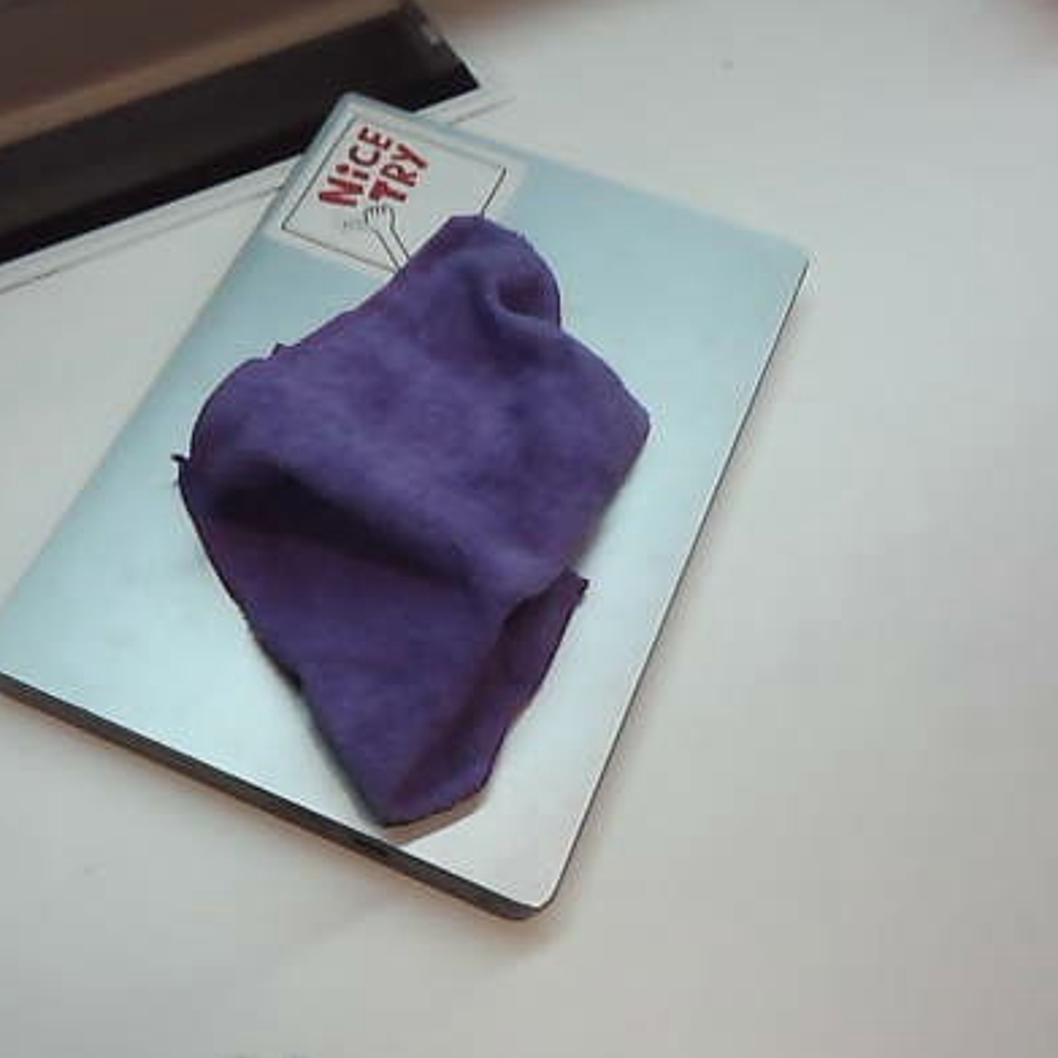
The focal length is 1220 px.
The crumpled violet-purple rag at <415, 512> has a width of 174 mm.
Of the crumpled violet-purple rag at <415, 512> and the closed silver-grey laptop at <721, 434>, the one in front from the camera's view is the crumpled violet-purple rag.
